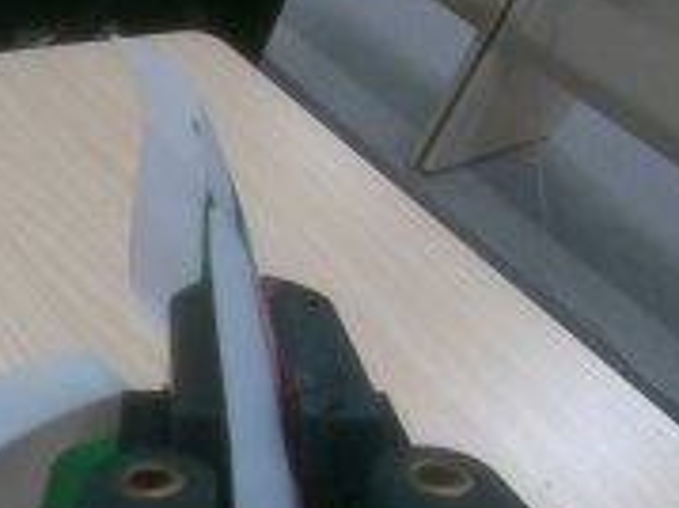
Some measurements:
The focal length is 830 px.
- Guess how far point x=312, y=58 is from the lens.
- 212 centimeters
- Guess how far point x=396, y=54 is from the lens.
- 230 centimeters
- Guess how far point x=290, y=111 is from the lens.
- 60 centimeters
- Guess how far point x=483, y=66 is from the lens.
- 170 centimeters
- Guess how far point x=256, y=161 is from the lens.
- 53 centimeters
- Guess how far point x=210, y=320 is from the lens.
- 11 centimeters
